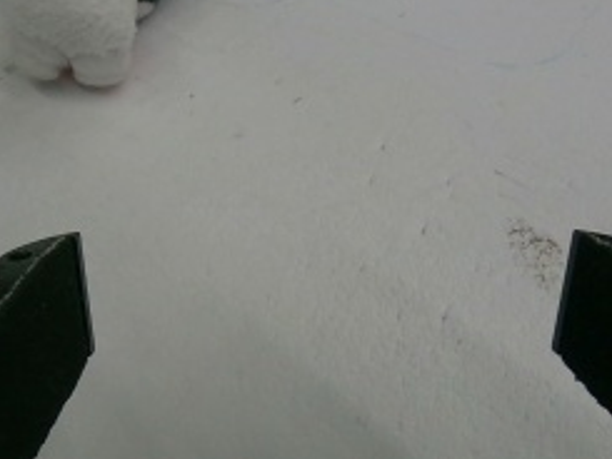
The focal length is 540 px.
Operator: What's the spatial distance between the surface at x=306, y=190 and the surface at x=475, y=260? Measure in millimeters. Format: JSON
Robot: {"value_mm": 62}
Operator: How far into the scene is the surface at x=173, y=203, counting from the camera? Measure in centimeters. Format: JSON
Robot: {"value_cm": 18.7}
